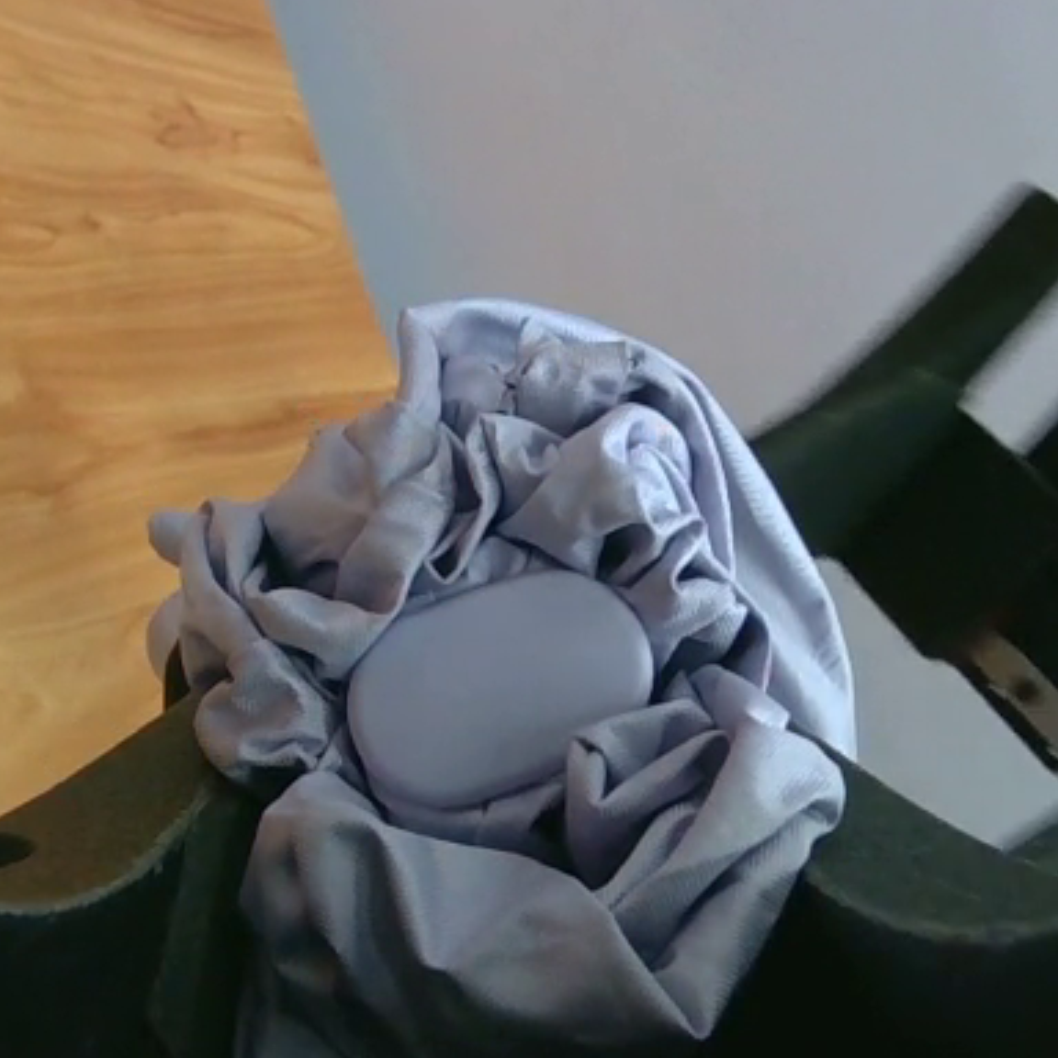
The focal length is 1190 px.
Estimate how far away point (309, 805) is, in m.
0.087
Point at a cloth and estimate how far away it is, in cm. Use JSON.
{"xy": [511, 943], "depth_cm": 8.0}
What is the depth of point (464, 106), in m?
0.826
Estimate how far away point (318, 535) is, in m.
0.104
